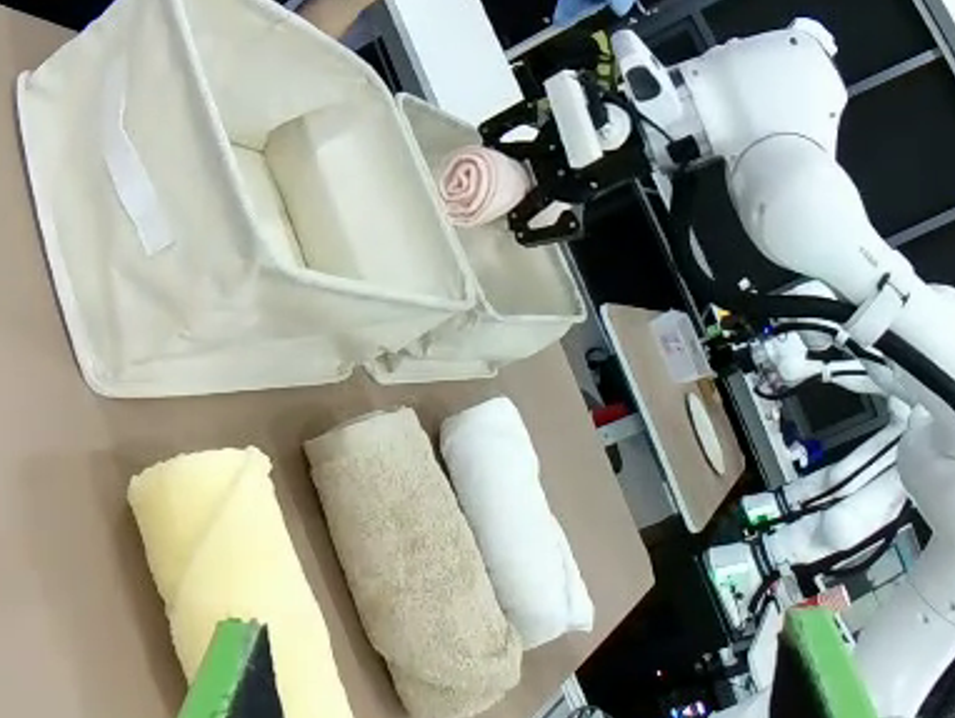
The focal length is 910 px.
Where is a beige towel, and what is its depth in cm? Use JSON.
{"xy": [443, 634], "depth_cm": 55.8}
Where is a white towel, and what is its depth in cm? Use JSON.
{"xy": [486, 446], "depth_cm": 77.8}
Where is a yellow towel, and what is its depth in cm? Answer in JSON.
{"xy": [221, 551], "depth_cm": 41.7}
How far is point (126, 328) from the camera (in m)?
0.453
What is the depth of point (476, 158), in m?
0.761
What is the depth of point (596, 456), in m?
1.224
